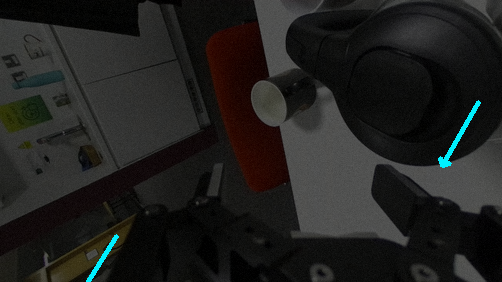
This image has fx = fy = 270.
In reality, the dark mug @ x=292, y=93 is 8.1 cm wide.
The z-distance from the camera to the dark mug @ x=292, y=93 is 45.9 cm.
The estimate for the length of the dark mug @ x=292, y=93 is 12.5 cm.
